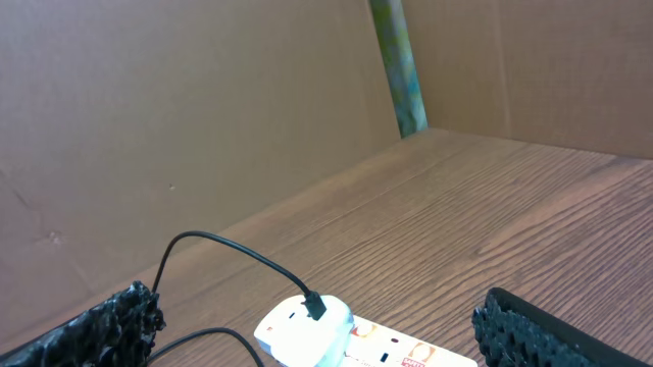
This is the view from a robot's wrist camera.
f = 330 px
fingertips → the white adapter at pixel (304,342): 19.2 cm.
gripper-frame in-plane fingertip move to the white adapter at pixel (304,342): 1.6 cm left; 15.4 cm down.
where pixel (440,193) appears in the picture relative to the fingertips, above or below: Above.
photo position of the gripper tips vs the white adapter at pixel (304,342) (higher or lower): Higher.
